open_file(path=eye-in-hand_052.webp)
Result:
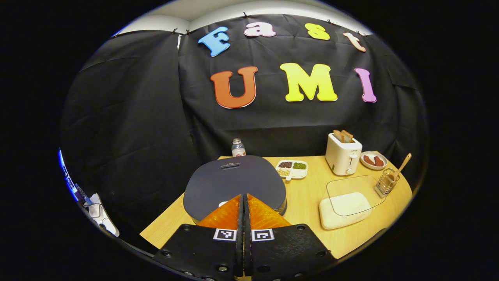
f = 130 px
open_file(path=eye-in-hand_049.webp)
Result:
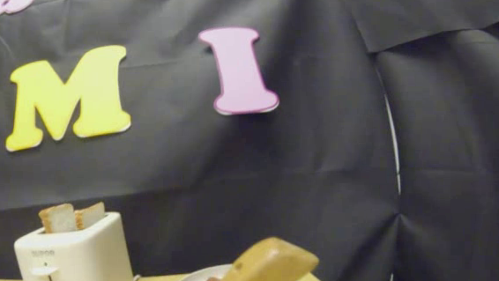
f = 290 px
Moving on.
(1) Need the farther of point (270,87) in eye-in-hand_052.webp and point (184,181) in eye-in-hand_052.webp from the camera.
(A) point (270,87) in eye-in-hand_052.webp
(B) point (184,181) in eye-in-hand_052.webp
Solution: (B) point (184,181) in eye-in-hand_052.webp
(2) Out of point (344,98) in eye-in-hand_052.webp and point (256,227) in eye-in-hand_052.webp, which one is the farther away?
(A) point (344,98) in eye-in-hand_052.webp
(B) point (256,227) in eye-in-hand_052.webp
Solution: (A) point (344,98) in eye-in-hand_052.webp
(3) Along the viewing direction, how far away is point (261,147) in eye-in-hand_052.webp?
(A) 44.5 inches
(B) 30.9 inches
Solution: (B) 30.9 inches
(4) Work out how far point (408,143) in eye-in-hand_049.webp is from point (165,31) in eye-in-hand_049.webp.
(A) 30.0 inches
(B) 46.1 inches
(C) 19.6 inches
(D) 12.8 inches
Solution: (A) 30.0 inches
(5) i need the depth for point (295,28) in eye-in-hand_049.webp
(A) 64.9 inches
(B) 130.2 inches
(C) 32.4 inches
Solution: (C) 32.4 inches
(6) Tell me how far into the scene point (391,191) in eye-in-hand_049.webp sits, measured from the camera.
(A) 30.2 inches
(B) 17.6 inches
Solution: (A) 30.2 inches
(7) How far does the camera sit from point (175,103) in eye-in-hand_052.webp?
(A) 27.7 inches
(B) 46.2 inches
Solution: (A) 27.7 inches
